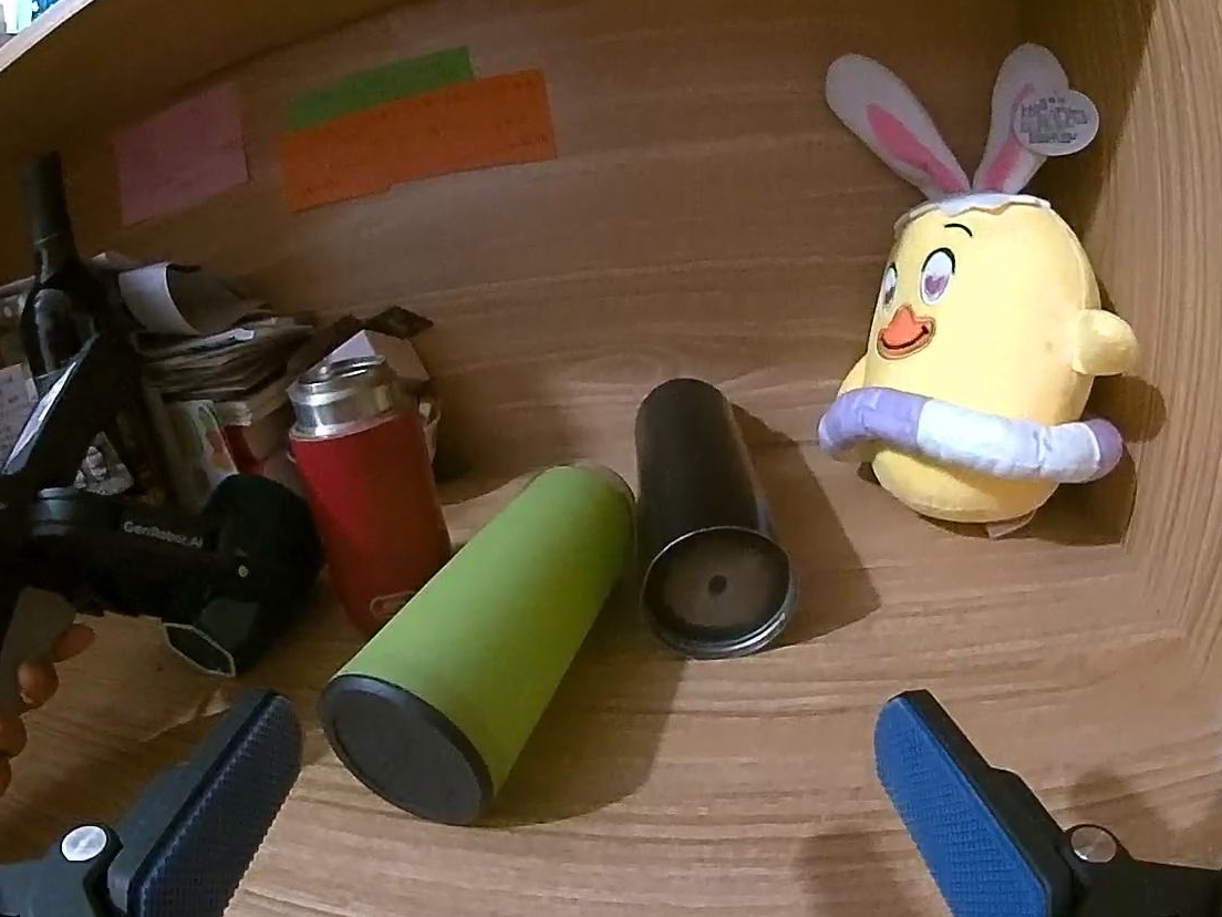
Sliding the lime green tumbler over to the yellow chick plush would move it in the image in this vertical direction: up.
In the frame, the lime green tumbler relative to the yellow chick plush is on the left.
